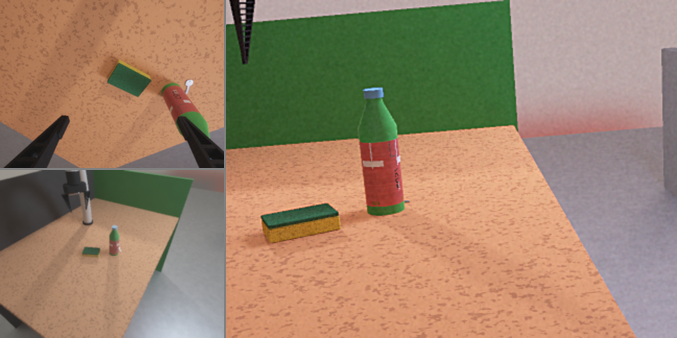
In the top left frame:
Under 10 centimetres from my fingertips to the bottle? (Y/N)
N
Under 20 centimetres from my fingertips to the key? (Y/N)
N
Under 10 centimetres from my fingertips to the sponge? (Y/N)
N
